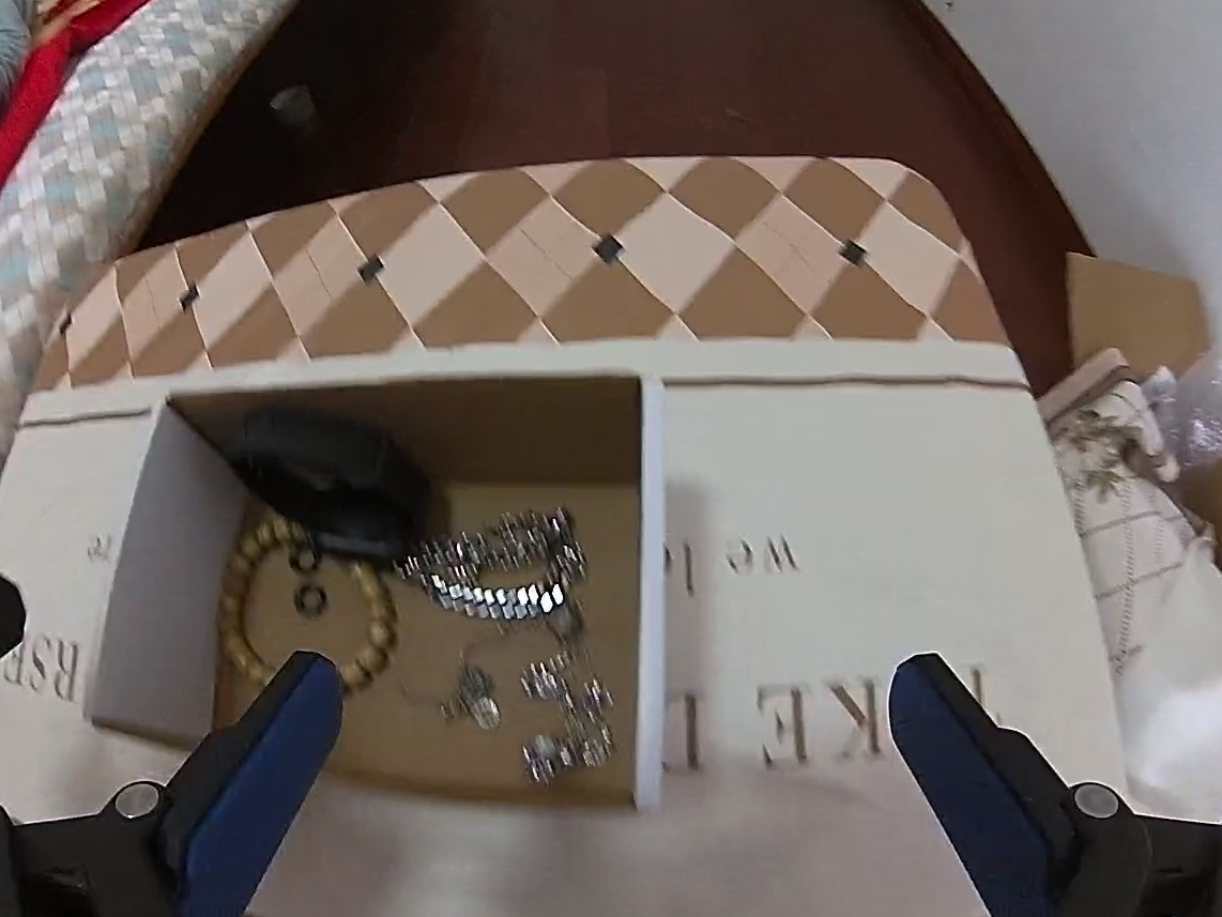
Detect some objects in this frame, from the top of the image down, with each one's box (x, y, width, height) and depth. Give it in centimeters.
1. open cardboard box: [87, 376, 578, 430], 22.8 cm
2. black smartwatch: [227, 409, 204, 154], 23.9 cm
3. silver chain bracelet: [398, 508, 188, 130], 24.1 cm
4. wooden bead bracelet: [217, 515, 181, 177], 24.5 cm
5. silver pendant necklace: [398, 639, 105, 93], 22.2 cm

